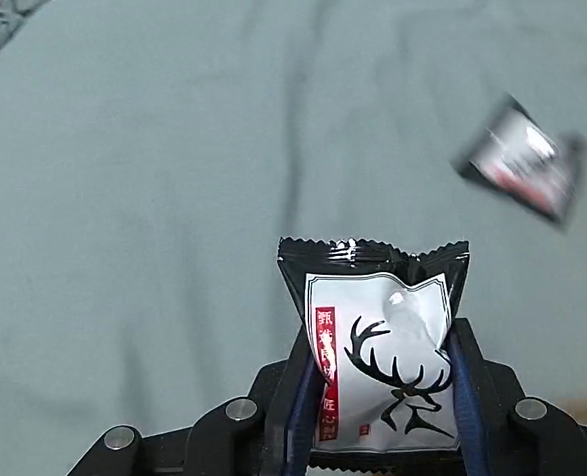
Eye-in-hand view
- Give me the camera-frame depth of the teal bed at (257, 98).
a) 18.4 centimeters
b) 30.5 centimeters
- b
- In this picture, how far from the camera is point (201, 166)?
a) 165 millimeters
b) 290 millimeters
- b
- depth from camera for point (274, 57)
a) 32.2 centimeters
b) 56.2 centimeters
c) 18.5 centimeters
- a
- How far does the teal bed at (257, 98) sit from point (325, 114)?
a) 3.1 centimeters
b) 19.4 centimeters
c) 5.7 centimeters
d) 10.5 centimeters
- c
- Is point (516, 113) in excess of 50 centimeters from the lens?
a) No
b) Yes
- a
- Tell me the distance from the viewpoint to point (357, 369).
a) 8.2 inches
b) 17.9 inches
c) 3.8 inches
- c
